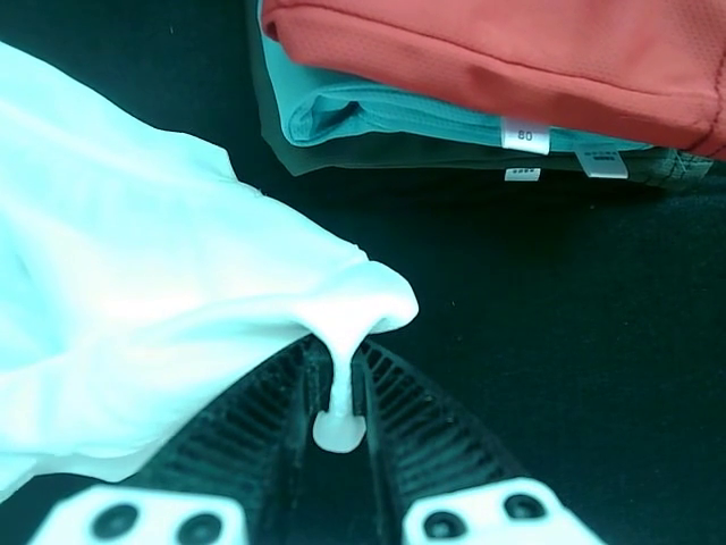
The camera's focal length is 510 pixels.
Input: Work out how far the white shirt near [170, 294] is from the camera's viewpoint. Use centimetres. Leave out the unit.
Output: 15.5
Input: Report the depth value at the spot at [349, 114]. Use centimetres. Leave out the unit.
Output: 16.1
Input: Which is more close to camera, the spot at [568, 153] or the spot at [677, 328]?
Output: spot at [568, 153]
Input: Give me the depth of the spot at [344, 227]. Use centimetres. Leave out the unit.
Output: 20.1
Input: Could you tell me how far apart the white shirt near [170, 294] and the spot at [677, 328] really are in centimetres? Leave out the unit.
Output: 19.7
